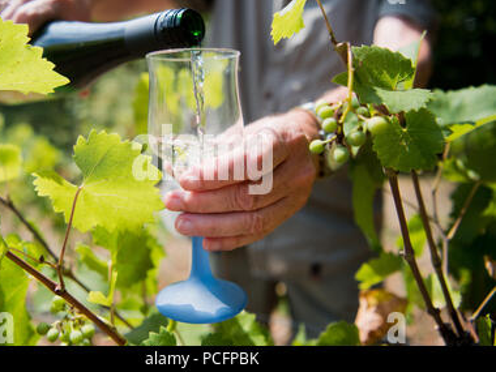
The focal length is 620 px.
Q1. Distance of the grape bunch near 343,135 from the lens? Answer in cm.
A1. Roughly 36.4 centimetres.

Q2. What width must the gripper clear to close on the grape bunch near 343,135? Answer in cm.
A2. The grape bunch near 343,135: about 4.4 centimetres.

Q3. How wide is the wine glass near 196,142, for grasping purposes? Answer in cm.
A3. Approximately 6.0 centimetres.

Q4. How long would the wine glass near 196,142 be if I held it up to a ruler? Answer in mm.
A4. Estimated 196 millimetres.

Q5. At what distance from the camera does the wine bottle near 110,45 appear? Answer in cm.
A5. That's 52.0 centimetres.

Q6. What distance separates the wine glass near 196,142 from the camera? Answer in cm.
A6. 47.1 centimetres.

